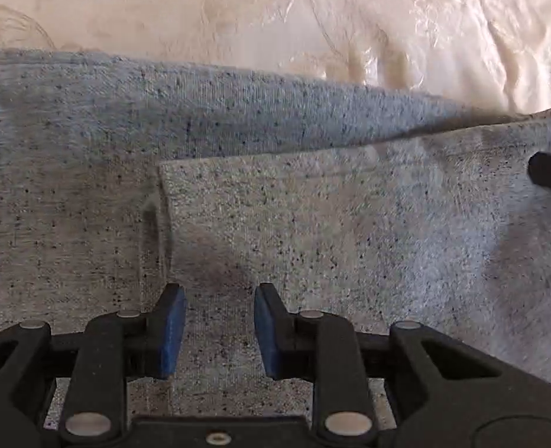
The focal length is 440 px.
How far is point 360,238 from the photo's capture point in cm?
17.4

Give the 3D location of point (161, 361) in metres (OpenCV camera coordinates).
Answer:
(-0.026, 0.032, 0.094)

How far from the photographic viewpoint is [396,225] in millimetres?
179

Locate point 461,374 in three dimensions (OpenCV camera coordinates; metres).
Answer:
(0.041, 0.033, 0.084)

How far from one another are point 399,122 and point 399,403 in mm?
139

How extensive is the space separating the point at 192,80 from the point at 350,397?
13.3cm

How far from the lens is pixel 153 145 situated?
161 millimetres

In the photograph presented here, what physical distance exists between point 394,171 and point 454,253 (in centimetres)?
4.8

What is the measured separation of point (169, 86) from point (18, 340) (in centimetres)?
11.5

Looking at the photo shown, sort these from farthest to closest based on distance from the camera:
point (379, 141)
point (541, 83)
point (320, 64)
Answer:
point (541, 83)
point (320, 64)
point (379, 141)

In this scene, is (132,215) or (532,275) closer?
(132,215)

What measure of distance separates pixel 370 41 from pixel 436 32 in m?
0.062

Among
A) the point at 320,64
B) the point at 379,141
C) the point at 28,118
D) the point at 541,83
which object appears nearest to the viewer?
the point at 28,118

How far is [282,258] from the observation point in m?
0.162

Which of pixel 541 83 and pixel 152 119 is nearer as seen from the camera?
pixel 152 119

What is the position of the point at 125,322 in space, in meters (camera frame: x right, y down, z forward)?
(-0.035, 0.024, 0.096)

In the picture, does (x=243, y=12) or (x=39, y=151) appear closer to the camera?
(x=39, y=151)

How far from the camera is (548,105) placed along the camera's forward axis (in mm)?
295

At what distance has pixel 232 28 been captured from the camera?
22.3 centimetres

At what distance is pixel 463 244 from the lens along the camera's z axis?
0.624 feet

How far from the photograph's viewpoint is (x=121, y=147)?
0.519 feet

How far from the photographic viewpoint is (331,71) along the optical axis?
23.7cm

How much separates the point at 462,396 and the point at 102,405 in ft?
0.203
